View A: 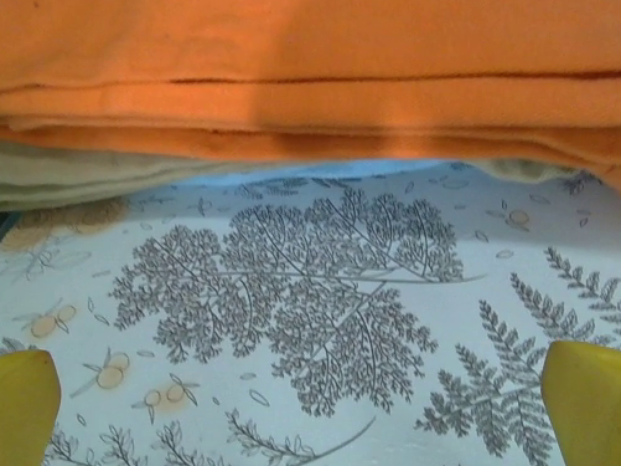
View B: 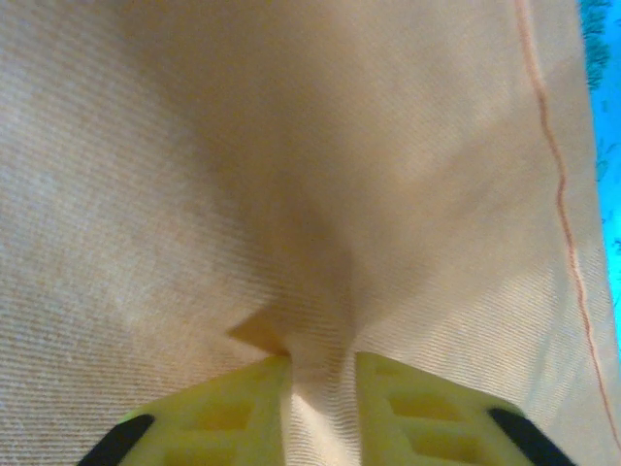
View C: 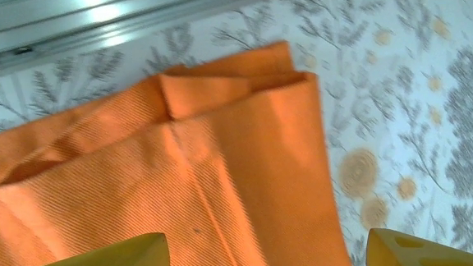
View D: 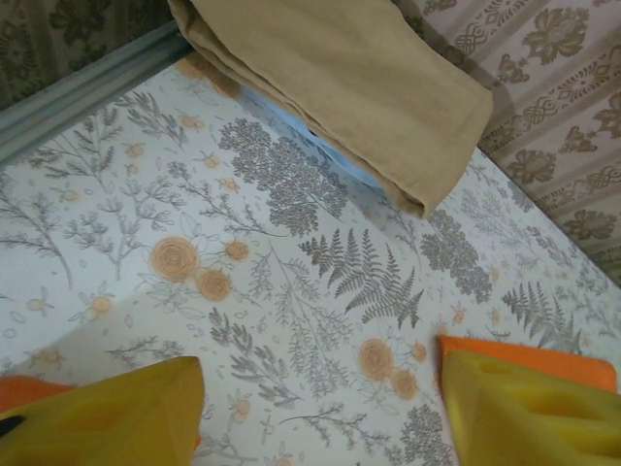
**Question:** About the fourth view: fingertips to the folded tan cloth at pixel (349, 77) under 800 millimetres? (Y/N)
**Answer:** Y.

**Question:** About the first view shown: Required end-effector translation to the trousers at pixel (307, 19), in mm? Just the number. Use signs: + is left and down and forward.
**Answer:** -6, -51, +128

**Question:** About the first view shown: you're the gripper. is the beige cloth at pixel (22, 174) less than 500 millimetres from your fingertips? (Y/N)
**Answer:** Y.

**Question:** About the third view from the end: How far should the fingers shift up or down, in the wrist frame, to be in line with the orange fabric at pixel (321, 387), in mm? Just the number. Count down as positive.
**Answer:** +9

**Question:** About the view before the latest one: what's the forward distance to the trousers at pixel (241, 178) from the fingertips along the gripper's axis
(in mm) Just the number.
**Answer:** 83

